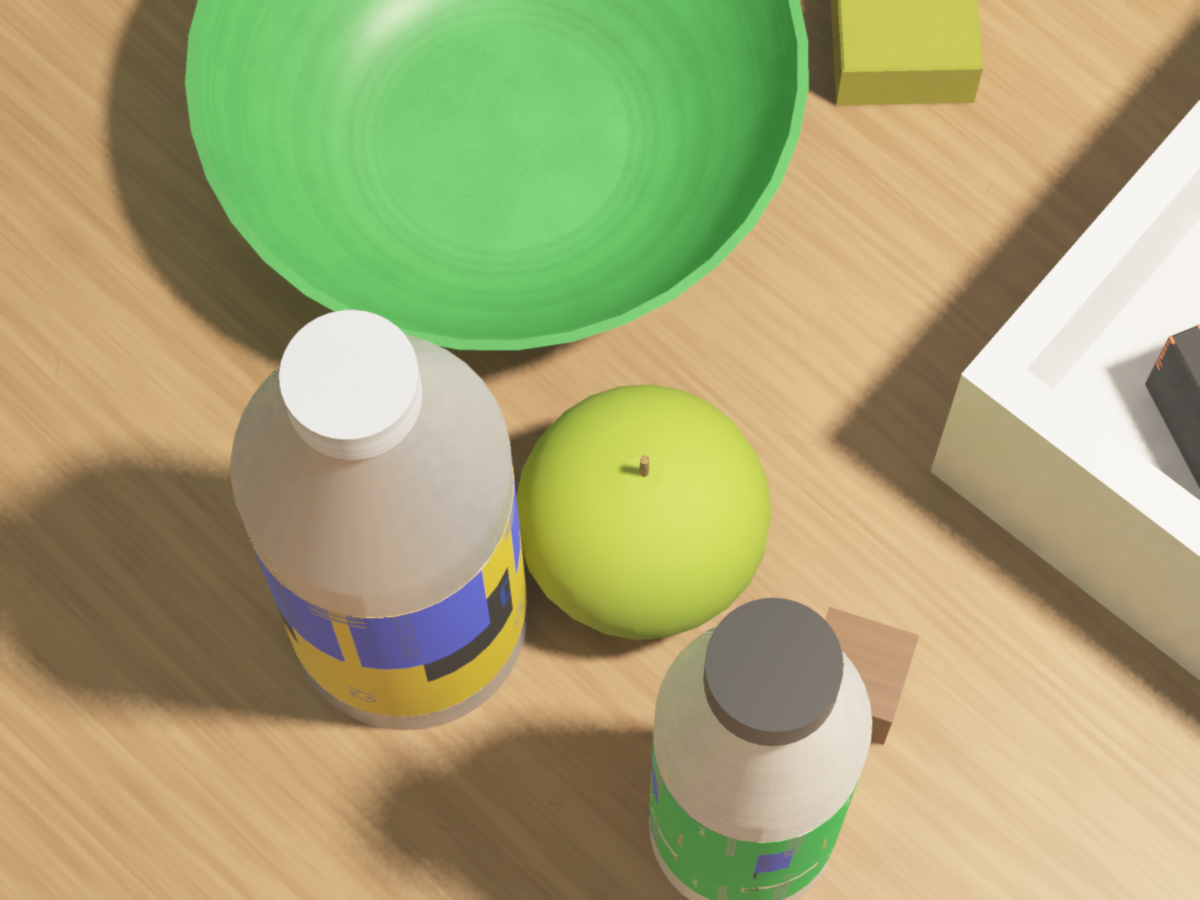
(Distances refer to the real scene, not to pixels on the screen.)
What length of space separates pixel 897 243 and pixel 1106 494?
0.429ft

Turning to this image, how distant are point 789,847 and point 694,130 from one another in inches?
9.45

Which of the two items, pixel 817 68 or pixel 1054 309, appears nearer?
pixel 1054 309

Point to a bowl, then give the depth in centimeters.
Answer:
(496,151), 80.7 centimeters

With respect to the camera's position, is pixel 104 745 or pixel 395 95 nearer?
pixel 104 745

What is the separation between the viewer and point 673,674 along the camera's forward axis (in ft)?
2.081

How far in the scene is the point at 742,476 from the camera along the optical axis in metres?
0.720

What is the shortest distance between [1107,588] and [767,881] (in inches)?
5.32

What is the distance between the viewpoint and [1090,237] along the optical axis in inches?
28.31

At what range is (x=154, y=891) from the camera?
73.7 cm

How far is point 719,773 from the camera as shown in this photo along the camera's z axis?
2.024 ft

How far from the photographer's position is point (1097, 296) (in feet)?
2.386

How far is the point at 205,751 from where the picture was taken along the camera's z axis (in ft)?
2.461

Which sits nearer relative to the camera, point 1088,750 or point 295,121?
point 1088,750

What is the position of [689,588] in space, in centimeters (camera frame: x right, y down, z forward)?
(2.3, 3.6, 71.4)

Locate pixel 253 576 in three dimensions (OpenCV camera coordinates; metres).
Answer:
(-0.097, 0.035, 0.767)

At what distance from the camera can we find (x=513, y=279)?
792 millimetres

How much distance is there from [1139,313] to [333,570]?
0.914 feet
